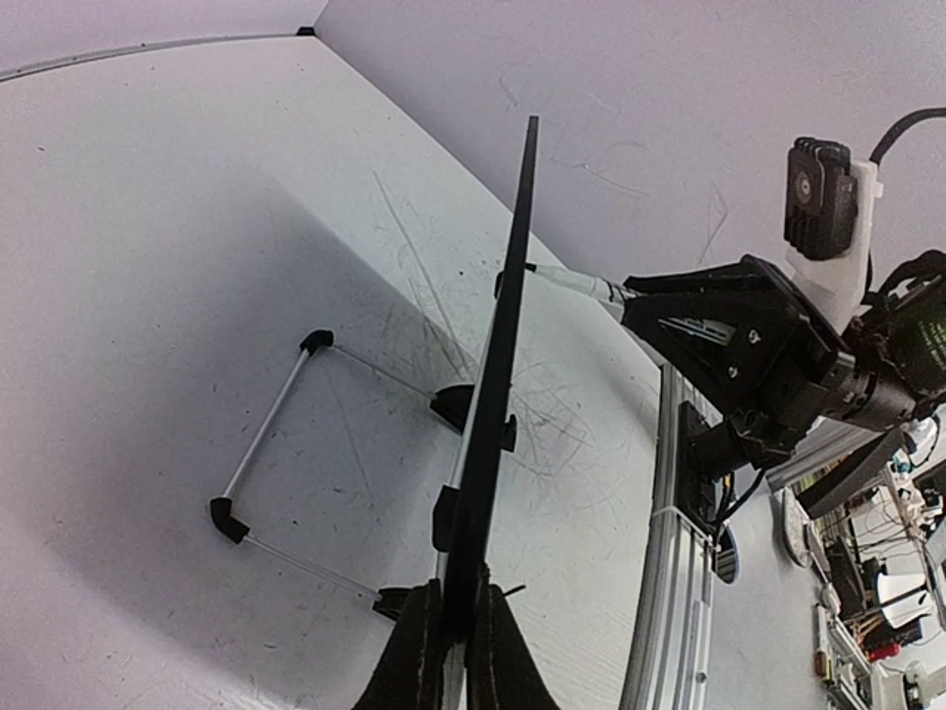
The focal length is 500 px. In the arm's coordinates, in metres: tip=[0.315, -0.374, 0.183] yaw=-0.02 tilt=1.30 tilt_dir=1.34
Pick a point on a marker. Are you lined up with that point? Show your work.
Marker: pixel (596, 287)
Where the gripper would land if it went straight down: (241, 661)
Error right in the picture ~ 0.077 m
Error up in the picture ~ 0.154 m
Picture right, in the arm's axes = (cos(yaw), sin(yaw)) = (cos(-0.02), sin(-0.02)) = (1.000, -0.020)
Picture up, in the arm's axes = (-sin(yaw), cos(yaw)) = (0.020, 1.000)
Move = error right * picture right + error up * picture up = 0.077 * (1.000, -0.020) + 0.154 * (0.020, 1.000) = (0.080, 0.152) m
New position = tip + move = (0.315, -0.374) + (0.080, 0.152) = (0.395, -0.222) m
Distance to move = sqrt(0.080**2 + 0.152**2) = 0.172 m
Lined up (within 0.02 m)? 0.172 >= 0.02, so no
